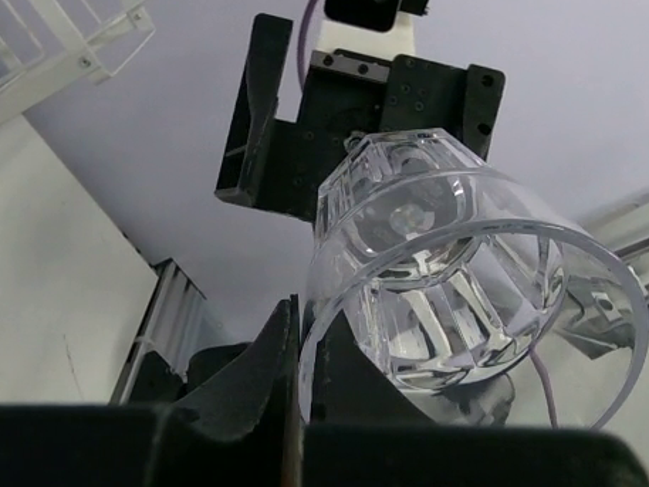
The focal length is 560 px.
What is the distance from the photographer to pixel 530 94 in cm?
75.7

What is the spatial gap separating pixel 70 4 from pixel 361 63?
1.656 ft

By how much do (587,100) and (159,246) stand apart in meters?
0.66

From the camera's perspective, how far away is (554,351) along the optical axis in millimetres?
147

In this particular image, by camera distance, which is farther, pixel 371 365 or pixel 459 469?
pixel 371 365

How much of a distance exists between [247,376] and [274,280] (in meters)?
0.80

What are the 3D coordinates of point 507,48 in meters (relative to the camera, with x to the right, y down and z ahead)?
(0.239, -0.254, 0.719)

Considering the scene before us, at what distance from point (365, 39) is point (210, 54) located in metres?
0.42

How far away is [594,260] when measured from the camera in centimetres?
12.6

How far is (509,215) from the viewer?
11.6 cm

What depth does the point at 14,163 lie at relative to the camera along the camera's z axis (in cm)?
63.1

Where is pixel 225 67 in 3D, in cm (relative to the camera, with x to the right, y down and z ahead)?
(-12.5, -22.2, 70.3)

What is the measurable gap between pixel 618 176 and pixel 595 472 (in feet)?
3.07

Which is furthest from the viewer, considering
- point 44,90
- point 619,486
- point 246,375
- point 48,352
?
point 48,352

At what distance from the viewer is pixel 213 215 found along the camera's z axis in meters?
0.82

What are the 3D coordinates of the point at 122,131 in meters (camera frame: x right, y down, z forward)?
(-0.267, -0.148, 0.741)

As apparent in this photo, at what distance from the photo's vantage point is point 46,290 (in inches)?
23.25

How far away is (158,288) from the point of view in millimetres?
799

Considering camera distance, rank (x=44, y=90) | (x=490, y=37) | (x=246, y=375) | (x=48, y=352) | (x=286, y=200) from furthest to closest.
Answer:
1. (x=490, y=37)
2. (x=48, y=352)
3. (x=44, y=90)
4. (x=286, y=200)
5. (x=246, y=375)

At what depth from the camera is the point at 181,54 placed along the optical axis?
0.69 metres

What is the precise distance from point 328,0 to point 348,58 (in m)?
0.04

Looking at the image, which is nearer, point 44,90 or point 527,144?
point 44,90

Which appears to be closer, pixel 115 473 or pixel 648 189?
pixel 115 473
